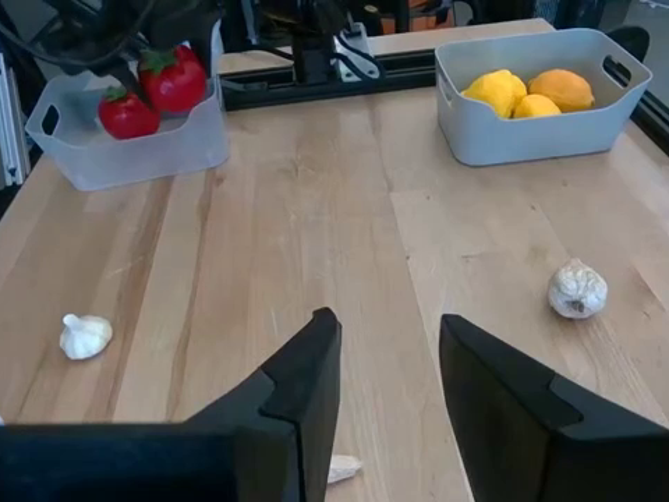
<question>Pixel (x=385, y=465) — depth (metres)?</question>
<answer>0.284 m.</answer>
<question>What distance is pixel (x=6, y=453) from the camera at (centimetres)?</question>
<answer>3.6 cm.</answer>
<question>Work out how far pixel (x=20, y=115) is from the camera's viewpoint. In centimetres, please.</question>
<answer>55.6 cm.</answer>
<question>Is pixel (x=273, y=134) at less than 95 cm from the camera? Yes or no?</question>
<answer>Yes.</answer>
